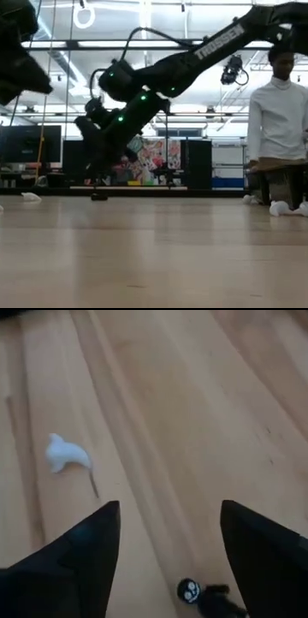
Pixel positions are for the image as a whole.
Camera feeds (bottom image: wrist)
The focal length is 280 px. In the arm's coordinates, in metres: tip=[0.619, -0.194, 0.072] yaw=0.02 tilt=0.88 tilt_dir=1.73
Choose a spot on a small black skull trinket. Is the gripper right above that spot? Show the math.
Small black skull trinket: pixel (197, 591)
Where the gripper would land: (178, 547)
Gap right in the image ≈ 0.009 m
Gap up in the image ≈ -0.024 m
Image right, in the arm's axes = (cos(yaw), sin(yaw)) = (cos(0.02), sin(0.02)) = (1.000, 0.020)
Image up, in the arm's axes = (-sin(yaw), cos(yaw)) = (-0.020, 1.000)
Move = gap right × image right + gap up × image up = 0.009 × (1.000, 0.020) + (-0.024) × (-0.020, 1.000) = (0.009, -0.024) m
Target = tip + move = (0.619, -0.194) + (0.009, -0.024) = (0.628, -0.218) m
Distance to move = √(0.009² + (-0.024)²) = 0.026 m
Lined up (within 0.02 m)? 0.026 ≥ 0.02, so no
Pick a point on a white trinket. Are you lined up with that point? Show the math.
White trinket: pixel (66, 454)
Where the gripper would land: (178, 547)
Gap right in the image ≈ -0.075 m
Gap up in the image ≈ 0.067 m
Image right, in the arm's axes = (cos(yaw), sin(yaw)) = (cos(0.02), sin(0.02)) = (1.000, 0.020)
Image up, in the arm's axes = (-sin(yaw), cos(yaw)) = (-0.020, 1.000)
Move = gap right × image right + gap up × image up = -0.075 × (1.000, 0.020) + 0.067 × (-0.020, 1.000) = (-0.076, 0.066) m
Target = tip + move = (0.619, -0.194) + (-0.076, 0.066) = (0.543, -0.128) m
Distance to move = √((-0.076)² + 0.066²) = 0.101 m
Lined up (within 0.02 m)? 0.101 ≥ 0.02, so no
